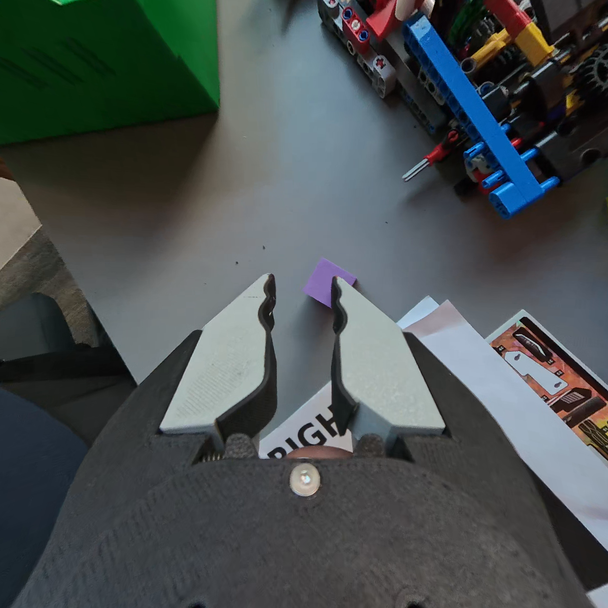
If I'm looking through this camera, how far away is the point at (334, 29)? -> 16.5 centimeters.
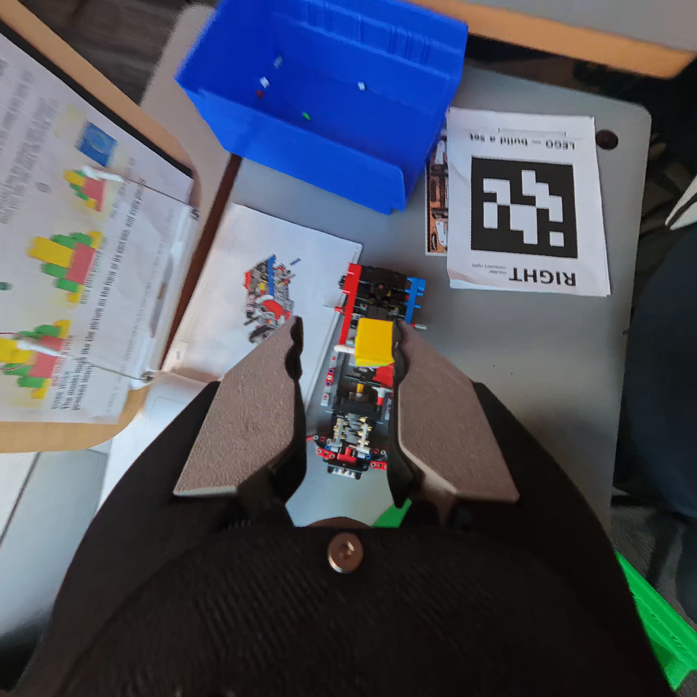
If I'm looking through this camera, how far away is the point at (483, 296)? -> 40.0 centimeters.
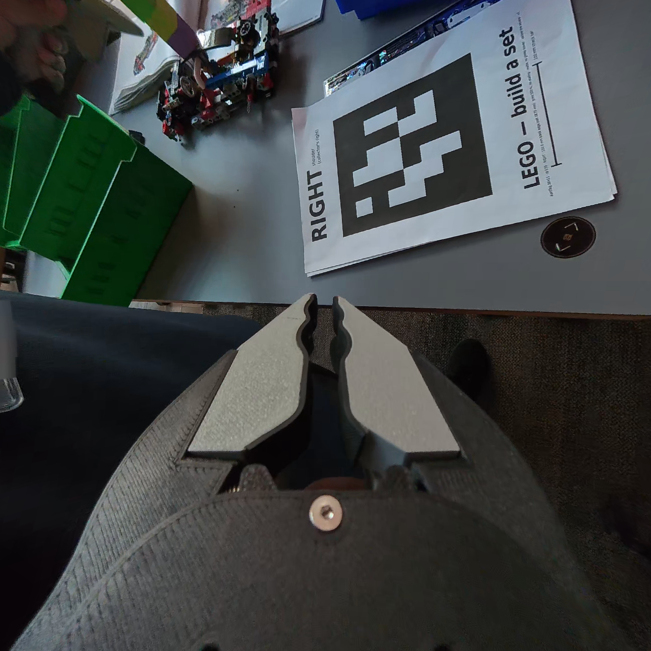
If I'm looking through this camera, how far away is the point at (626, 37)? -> 22.0 centimeters.
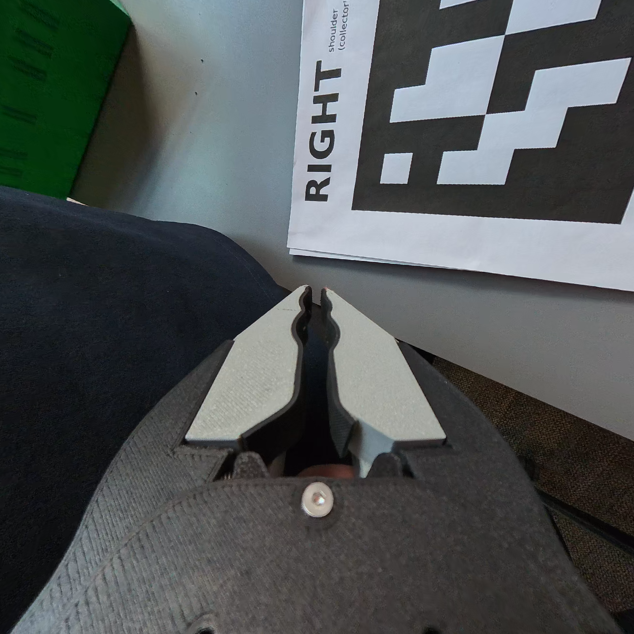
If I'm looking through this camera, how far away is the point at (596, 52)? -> 13.4 centimeters.
